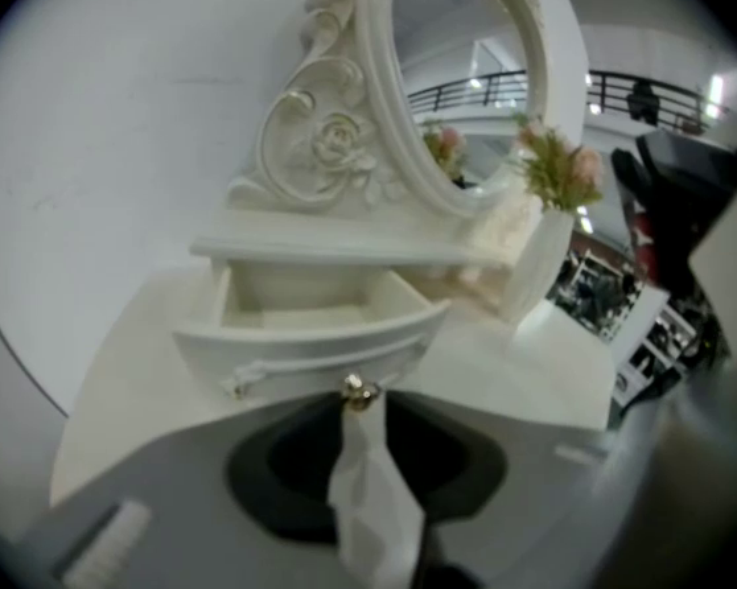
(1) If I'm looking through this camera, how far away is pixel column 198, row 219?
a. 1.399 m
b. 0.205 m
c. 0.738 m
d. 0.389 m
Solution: b.
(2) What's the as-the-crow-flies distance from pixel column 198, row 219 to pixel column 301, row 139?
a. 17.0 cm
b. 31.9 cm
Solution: a.
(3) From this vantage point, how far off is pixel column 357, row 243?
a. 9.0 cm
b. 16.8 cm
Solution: b.
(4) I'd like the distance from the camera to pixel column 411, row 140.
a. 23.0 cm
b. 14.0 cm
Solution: a.
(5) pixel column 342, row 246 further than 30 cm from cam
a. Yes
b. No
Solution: b.
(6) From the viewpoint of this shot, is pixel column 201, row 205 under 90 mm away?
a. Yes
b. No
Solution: b.
